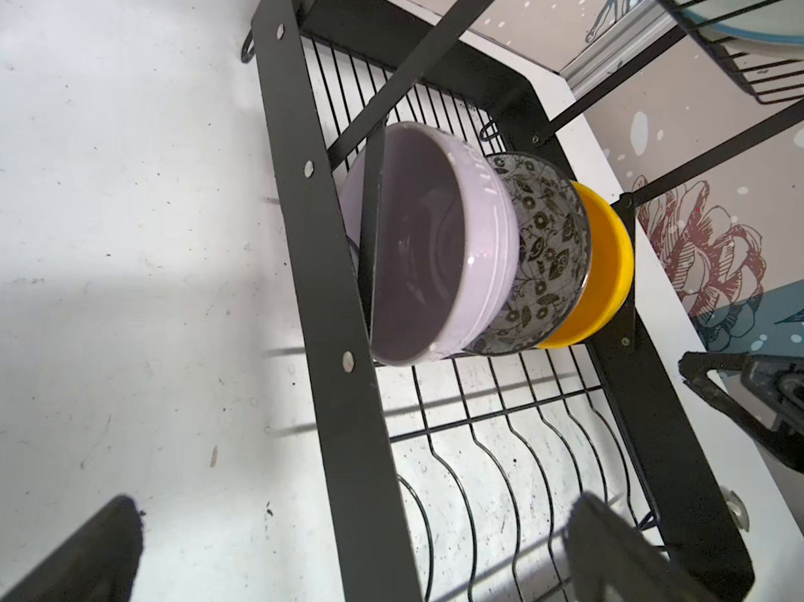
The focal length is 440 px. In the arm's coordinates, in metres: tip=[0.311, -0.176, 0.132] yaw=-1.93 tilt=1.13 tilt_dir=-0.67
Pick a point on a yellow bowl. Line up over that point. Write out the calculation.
Yellow bowl: at (609, 283)
Going straight down, the gripper lands at: (183, 543)
Error right in the picture ≈ 0.204 m
Error up in the picture ≈ 0.127 m
Picture right, in the arm's axes = (cos(yaw), sin(yaw)) = (cos(-1.93), sin(-1.93)) = (-0.352, -0.936)
Picture up, in the arm's axes = (-sin(yaw), cos(yaw)) = (0.936, -0.352)
Move = error right · picture right + error up · picture up = 0.204 · (-0.352, -0.936) + 0.127 · (0.936, -0.352) = (0.047, -0.236) m
New position = tip + move = (0.311, -0.176) + (0.047, -0.236) = (0.358, -0.412) m
Length of the move = √(0.047² + (-0.236)²) = 0.241 m
Lined up to begin with (within 0.02 m)? 0.241 ≥ 0.02, so no
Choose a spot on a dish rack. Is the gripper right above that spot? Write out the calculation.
Dish rack: at (465, 446)
Going straight down, the gripper lands at: (183, 543)
Error right in the picture ≈ 0.167 m
Error up in the picture ≈ 0.052 m
Picture right, in the arm's axes = (cos(yaw), sin(yaw)) = (cos(-1.93), sin(-1.93)) = (-0.352, -0.936)
Picture up, in the arm's axes = (-sin(yaw), cos(yaw)) = (0.936, -0.352)
Move = error right · picture right + error up · picture up = 0.167 · (-0.352, -0.936) + 0.052 · (0.936, -0.352) = (-0.010, -0.175) m
New position = tip + move = (0.311, -0.176) + (-0.010, -0.175) = (0.301, -0.351) m
Length of the move = √((-0.010)² + (-0.175)²) = 0.175 m
Lined up (within 0.02 m)? 0.175 ≥ 0.02, so no
